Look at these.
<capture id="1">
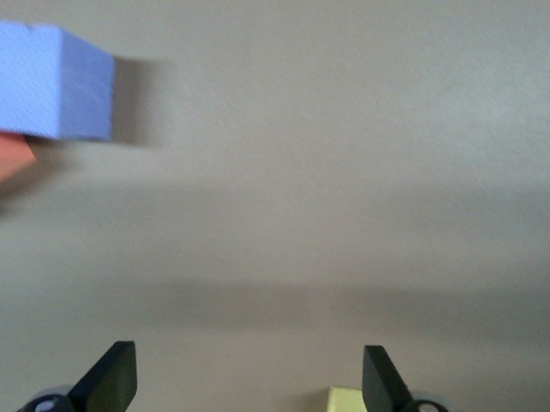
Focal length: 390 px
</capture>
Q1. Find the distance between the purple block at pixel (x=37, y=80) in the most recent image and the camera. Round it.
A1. 22 cm

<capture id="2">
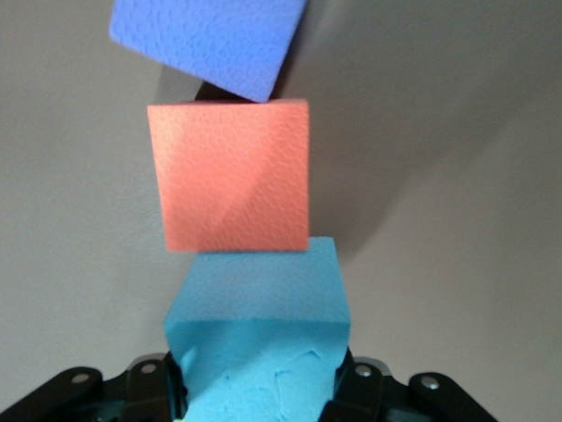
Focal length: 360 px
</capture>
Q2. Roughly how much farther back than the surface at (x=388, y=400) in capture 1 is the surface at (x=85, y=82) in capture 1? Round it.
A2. 13 cm

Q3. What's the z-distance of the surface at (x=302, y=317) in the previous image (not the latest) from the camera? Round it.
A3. 28 cm

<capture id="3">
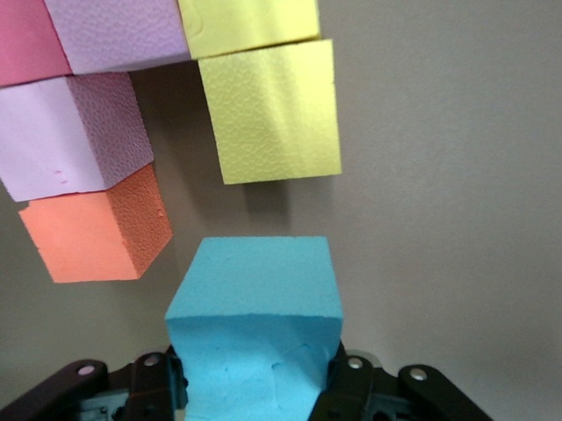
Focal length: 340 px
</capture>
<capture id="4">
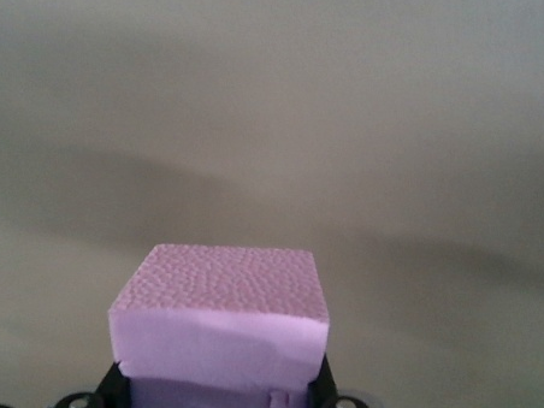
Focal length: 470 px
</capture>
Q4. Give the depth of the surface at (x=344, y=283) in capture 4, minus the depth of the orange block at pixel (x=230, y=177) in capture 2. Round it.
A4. 19 cm

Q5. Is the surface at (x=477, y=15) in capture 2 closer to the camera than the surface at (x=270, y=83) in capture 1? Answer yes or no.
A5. yes

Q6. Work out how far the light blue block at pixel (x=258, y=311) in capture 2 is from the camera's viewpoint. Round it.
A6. 12 cm

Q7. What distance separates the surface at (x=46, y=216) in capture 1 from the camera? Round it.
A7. 29 cm

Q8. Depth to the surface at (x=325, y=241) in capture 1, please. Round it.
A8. 27 cm

